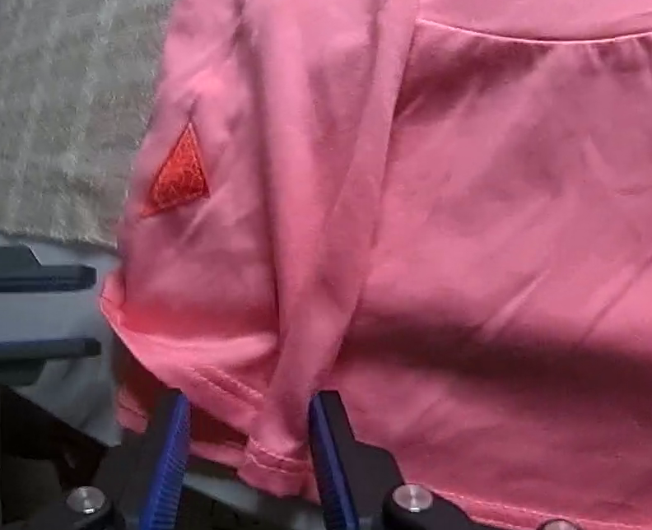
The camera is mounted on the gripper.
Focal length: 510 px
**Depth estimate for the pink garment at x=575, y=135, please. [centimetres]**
Its depth is about 12.1 centimetres.

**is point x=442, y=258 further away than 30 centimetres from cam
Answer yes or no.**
No

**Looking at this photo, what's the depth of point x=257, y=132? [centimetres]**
About 14.9 centimetres from the camera.

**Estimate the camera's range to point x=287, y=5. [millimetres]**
Roughly 146 millimetres.

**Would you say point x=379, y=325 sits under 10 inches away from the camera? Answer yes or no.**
Yes

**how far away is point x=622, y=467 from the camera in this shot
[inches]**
4.4 inches from the camera.

